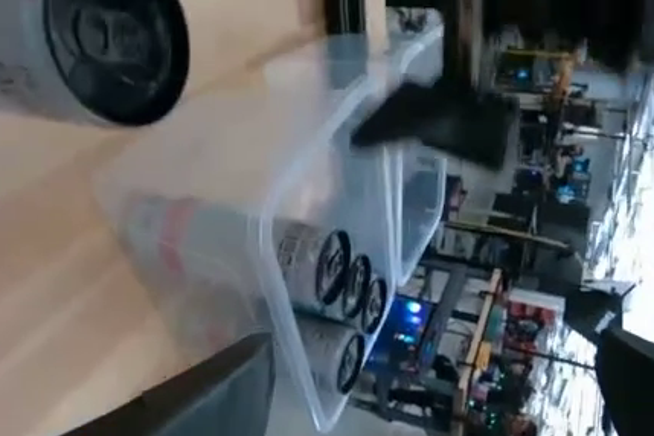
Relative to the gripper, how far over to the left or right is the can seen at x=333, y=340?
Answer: I'd say 1.9 inches to the left.
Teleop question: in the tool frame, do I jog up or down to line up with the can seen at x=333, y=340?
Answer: It's down in the gripper's frame.
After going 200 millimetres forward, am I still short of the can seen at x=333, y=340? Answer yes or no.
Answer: yes
